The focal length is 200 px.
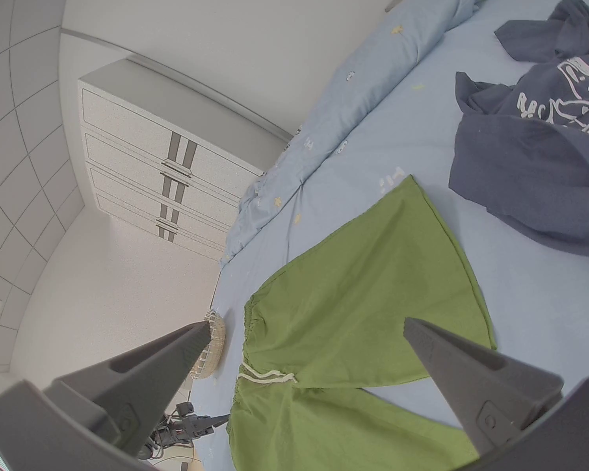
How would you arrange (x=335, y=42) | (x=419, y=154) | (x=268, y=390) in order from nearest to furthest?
(x=419, y=154), (x=268, y=390), (x=335, y=42)

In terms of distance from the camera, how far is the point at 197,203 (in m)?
1.597

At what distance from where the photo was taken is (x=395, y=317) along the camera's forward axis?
0.203 m

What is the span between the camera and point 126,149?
1.170m

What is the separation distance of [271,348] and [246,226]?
2.210ft

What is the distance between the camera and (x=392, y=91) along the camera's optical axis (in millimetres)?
392

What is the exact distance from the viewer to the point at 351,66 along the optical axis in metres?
0.487

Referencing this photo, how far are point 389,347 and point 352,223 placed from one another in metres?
0.199

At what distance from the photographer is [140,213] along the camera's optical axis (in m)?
1.794

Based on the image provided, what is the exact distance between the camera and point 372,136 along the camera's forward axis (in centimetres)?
39.7

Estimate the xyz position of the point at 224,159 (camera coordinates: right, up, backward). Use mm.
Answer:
(-458, 488, -1233)

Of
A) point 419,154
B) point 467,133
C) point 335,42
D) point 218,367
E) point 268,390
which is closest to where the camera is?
point 467,133

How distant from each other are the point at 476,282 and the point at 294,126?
5.463 ft

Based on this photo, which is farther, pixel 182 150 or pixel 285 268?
pixel 182 150

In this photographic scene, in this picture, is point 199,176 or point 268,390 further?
point 199,176

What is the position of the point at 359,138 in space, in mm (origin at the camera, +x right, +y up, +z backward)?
(154, 230, -443)

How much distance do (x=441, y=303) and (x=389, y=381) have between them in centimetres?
9.6

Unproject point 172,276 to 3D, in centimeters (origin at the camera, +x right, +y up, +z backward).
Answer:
(-151.9, -52.4, -231.0)

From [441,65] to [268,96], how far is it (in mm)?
1367

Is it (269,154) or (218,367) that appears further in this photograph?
(269,154)

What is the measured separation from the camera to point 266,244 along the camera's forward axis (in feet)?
2.321

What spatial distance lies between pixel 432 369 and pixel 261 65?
65.11 inches

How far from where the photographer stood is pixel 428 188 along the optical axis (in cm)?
23.0
